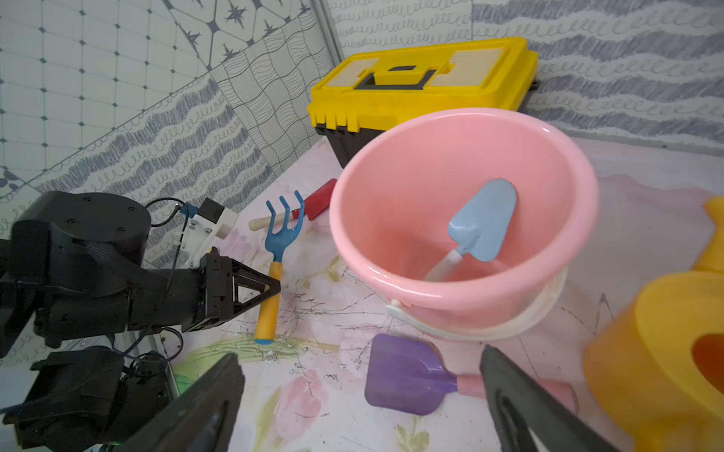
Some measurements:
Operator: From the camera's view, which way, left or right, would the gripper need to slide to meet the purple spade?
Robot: right
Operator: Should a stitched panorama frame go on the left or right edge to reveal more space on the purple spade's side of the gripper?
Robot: right
